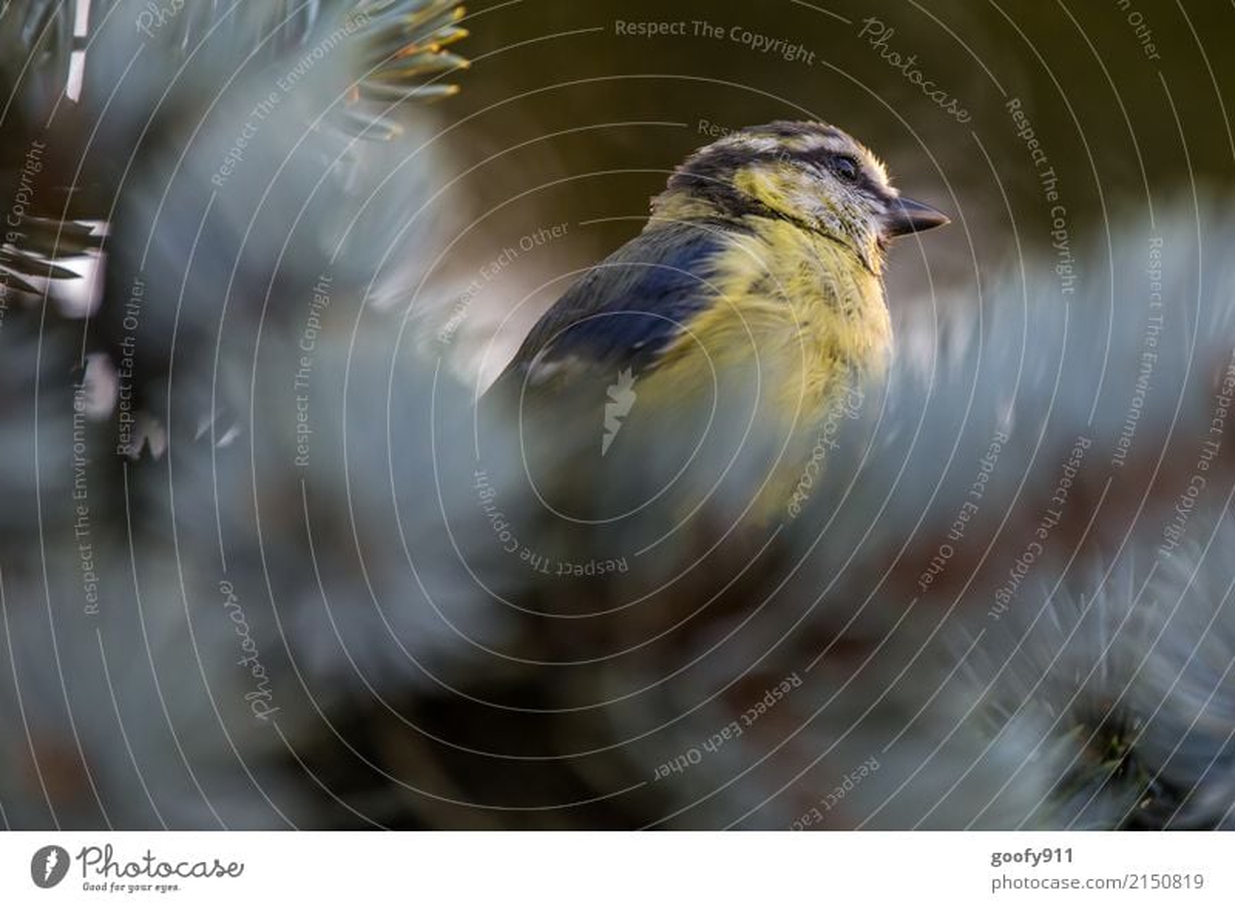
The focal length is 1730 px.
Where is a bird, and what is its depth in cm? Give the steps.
Pixel: (730, 288)
Opposite edges: (504, 404), (911, 200)
Apparent size = √((911 − 504)² + (404 − 200)²) = 455 px
Physical size ≈ 4.9 cm
Depth = focal length × physical size ÷ apparent size = 1730 × 4.9 ÷ 455 = 18.6 cm
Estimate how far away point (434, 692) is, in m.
0.153
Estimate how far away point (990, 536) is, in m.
0.154
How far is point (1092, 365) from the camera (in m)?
0.163
